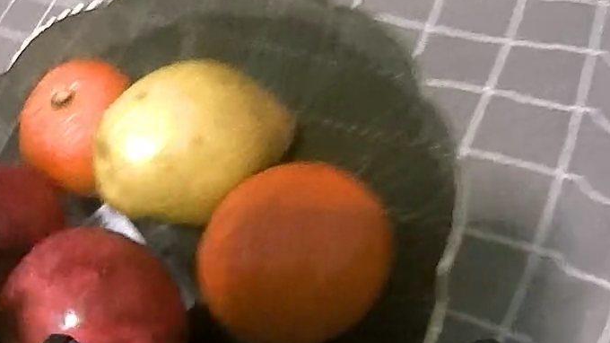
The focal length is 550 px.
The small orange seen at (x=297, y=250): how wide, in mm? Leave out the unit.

60

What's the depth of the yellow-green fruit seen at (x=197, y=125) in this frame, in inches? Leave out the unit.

8

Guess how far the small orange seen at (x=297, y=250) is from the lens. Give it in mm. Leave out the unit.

164

